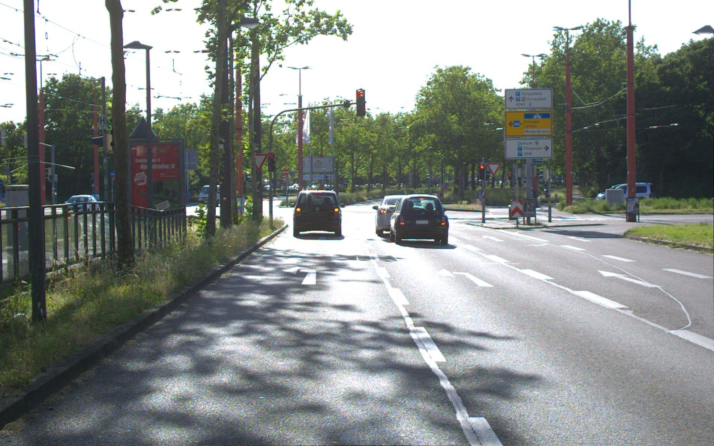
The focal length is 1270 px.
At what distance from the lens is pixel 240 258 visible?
1025 inches

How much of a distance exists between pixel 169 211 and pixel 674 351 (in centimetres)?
1543

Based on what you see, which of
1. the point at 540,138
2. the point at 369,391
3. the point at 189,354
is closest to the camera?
the point at 369,391

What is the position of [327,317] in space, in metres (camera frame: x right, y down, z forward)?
(-0.34, 1.22, 15.68)

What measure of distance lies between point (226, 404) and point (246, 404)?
0.14 metres

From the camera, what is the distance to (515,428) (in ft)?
28.1

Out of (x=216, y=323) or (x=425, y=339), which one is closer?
(x=425, y=339)

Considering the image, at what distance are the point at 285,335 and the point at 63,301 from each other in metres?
2.59

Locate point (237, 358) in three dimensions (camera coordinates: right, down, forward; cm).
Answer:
(-109, 130, 1190)

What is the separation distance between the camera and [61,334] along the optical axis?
37.8 feet

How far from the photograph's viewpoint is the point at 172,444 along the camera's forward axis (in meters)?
7.72

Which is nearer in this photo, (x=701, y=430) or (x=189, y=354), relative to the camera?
(x=701, y=430)

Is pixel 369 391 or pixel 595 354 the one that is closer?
pixel 369 391

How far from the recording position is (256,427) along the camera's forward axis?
8.38 m

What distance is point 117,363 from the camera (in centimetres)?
1120

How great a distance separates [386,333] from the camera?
47.0 feet

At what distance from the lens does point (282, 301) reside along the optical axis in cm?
1790

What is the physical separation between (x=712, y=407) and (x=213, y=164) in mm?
21823

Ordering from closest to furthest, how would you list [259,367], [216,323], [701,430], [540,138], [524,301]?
[701,430]
[259,367]
[216,323]
[524,301]
[540,138]

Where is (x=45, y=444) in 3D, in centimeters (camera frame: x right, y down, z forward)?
(-185, 135, 763)

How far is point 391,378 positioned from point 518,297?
8.69 meters

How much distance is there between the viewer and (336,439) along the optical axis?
7991 millimetres

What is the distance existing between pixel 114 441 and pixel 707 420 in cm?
411
